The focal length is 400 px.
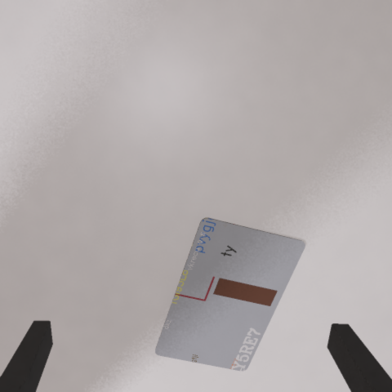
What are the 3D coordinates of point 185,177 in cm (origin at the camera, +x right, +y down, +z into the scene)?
(-0.5, -0.8, 18.1)

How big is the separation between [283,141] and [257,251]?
55mm

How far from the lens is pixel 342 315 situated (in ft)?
0.727

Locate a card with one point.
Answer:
(227, 294)

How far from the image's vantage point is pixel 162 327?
21.2cm

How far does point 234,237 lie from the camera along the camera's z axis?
0.194m

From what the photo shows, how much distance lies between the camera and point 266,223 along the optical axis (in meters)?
0.195

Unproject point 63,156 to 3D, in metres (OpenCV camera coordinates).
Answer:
(-0.058, -0.017, 0.170)

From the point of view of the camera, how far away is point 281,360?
230 millimetres

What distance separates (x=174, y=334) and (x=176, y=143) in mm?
104

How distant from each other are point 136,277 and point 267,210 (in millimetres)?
72

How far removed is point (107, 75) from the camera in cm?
15.9

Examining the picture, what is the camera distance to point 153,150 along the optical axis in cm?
17.4

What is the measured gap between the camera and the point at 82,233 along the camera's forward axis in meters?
0.185
